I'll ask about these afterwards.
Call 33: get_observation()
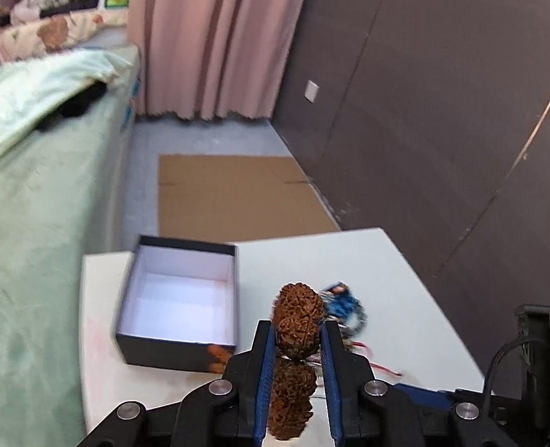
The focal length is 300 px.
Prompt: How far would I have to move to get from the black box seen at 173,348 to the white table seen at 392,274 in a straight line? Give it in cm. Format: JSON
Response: {"answer_cm": 31.2}

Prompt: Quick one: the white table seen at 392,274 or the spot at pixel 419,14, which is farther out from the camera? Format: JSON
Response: {"answer": "spot at pixel 419,14"}

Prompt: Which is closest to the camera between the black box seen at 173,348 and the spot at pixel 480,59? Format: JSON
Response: {"answer": "black box seen at 173,348"}

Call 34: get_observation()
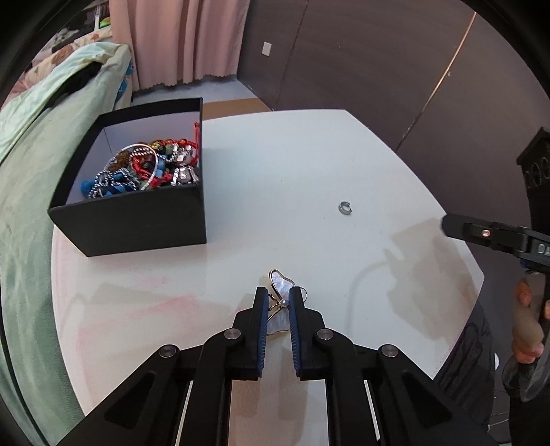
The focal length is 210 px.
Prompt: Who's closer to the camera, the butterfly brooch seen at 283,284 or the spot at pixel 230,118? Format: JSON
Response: {"answer": "butterfly brooch seen at 283,284"}

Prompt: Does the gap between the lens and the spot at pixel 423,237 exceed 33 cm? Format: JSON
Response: {"answer": false}

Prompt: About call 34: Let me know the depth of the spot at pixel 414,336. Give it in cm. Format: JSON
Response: {"answer_cm": 13.6}

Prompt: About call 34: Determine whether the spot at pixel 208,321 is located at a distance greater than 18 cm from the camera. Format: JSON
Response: {"answer": false}

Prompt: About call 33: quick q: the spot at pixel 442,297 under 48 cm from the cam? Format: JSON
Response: {"answer": false}

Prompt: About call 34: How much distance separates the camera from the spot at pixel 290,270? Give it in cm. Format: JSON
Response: {"answer_cm": 14.8}

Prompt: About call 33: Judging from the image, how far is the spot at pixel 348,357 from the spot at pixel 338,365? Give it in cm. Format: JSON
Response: {"answer_cm": 0.6}

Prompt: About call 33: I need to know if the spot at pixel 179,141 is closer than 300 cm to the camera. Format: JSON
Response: {"answer": true}

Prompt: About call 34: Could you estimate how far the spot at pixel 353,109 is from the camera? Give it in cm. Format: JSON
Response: {"answer_cm": 64.8}

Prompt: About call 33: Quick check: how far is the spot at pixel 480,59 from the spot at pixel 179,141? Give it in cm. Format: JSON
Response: {"answer_cm": 134.4}

